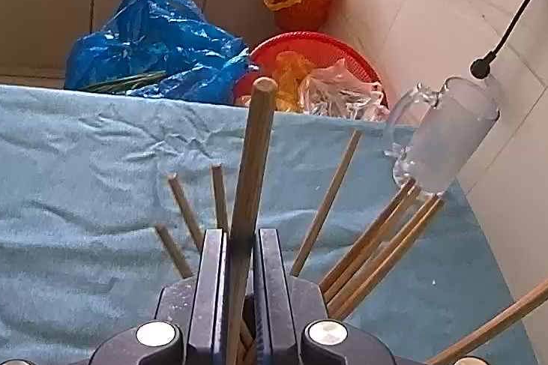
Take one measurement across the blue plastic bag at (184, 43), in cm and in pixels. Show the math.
Physical span ≈ 29.1 cm
Edge pixels: (91, 33), (248, 50)
Span in pixels = √((248 − 91)² + (50 − 33)²) = 158 px
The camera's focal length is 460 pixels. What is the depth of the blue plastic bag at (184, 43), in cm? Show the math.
Depth = focal length × physical span ÷ span in pixels = 460 × 29.1 ÷ 158 = 84.7 cm
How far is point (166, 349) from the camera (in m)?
0.075
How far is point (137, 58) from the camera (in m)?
0.881
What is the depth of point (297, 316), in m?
0.087
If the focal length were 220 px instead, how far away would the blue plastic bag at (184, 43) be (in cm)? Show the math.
Depth = focal length × physical span ÷ span in pixels = 220 × 29.1 ÷ 158 = 40.5 cm
